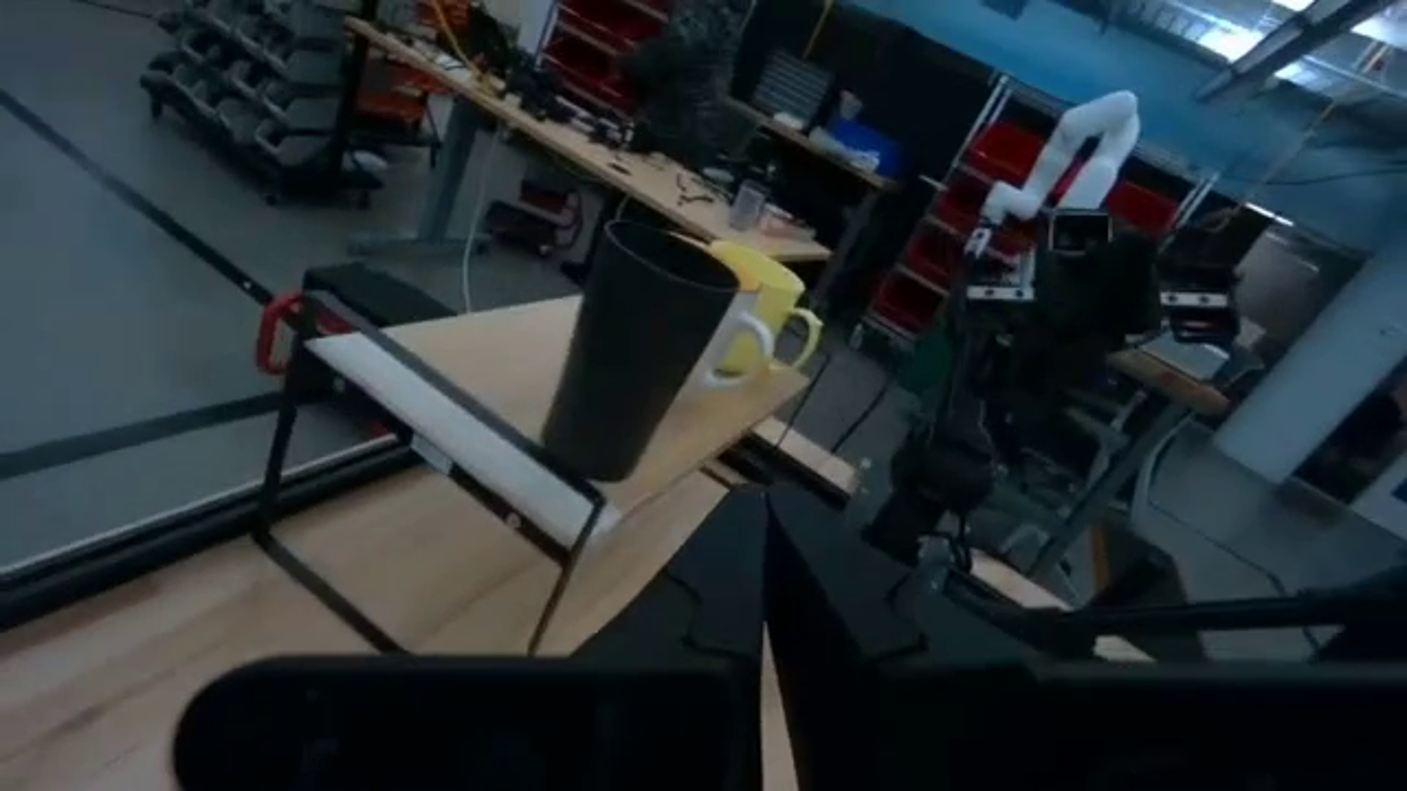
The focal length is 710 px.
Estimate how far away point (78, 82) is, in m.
2.890
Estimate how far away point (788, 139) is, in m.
4.000
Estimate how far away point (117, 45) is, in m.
3.436
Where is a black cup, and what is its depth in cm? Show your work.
Position in the image: (638, 350)
Opposite edges: (569, 463), (681, 239)
Size in pixels = √((681 − 569)² + (463 − 239)²) = 250 px
Real size ≈ 13.9 cm
Distance = focal length × real size / size in pixels = 710 × 13.9 / 250 = 39.5 cm
